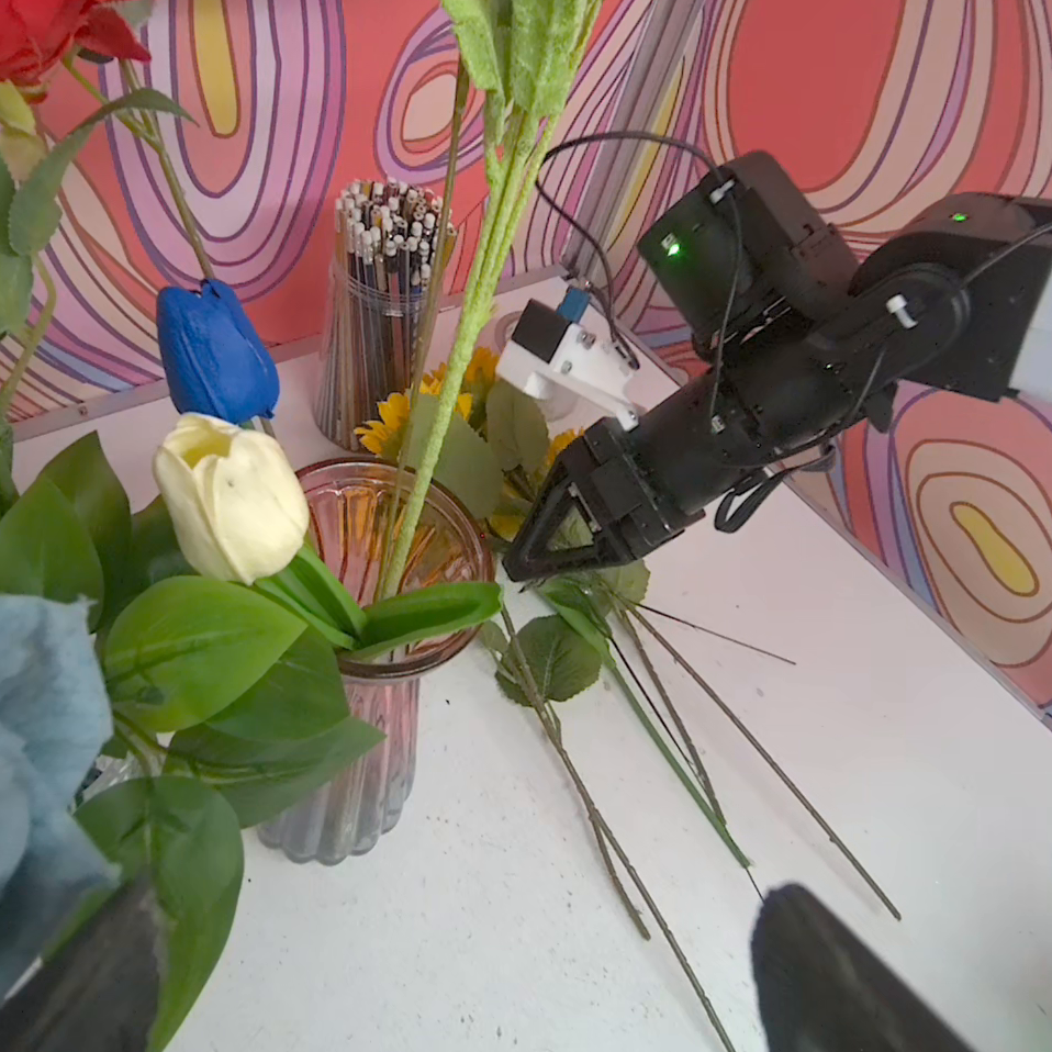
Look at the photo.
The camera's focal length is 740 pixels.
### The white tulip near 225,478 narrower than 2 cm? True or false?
false

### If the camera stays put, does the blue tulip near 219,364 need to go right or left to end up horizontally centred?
right

